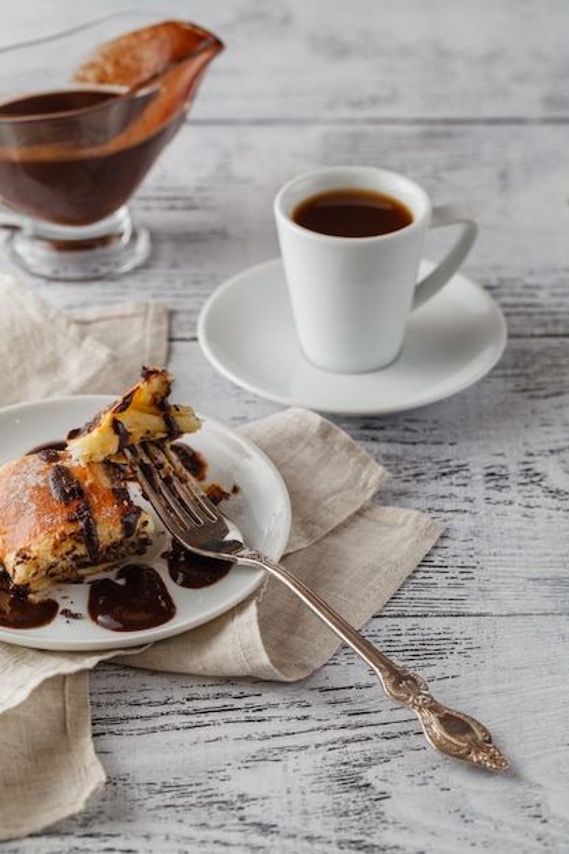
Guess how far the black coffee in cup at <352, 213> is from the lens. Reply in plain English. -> The camera sees the black coffee in cup at <352, 213> at a depth of 71.3 cm.
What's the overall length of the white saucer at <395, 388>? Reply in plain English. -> Taking its longest dimension, the white saucer at <395, 388> measures about 13.1 cm.
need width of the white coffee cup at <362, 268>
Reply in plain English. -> Width-wise, the white coffee cup at <362, 268> comes in at 7.0 cm.
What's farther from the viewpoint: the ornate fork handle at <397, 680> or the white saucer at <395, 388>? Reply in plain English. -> Of the two, the ornate fork handle at <397, 680> and the white saucer at <395, 388>, the farther is the white saucer.
